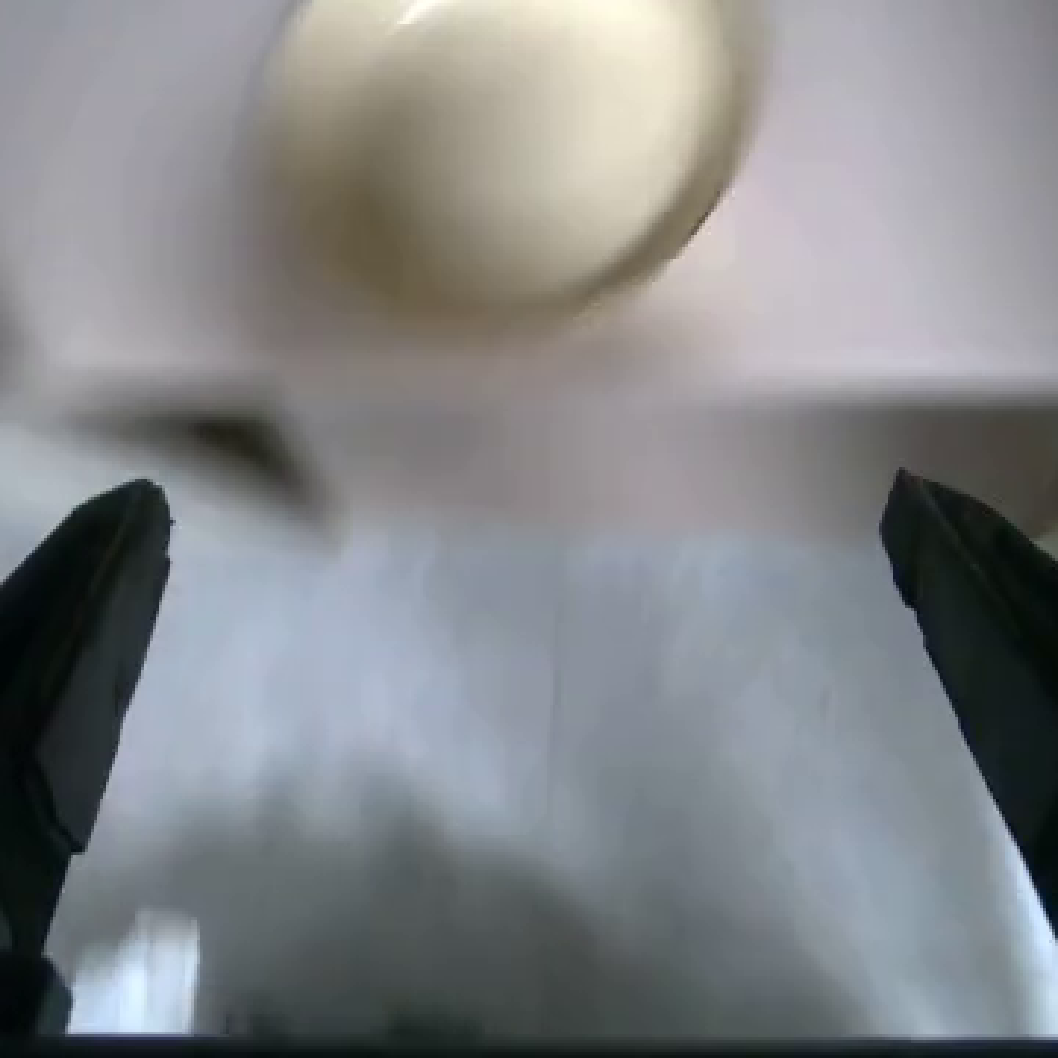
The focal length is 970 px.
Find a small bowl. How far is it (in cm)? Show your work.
Location: (506, 133)
Edges: (274, 163), (736, 163)
Apparent size = 736 - 274 = 462 px
True size ~ 14.3 cm
Depth = focal length * true size / apparent size = 970 * 14.3 / 462 = 30.0 cm
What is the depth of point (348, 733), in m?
0.703
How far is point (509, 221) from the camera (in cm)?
28.9
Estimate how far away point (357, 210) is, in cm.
30.1
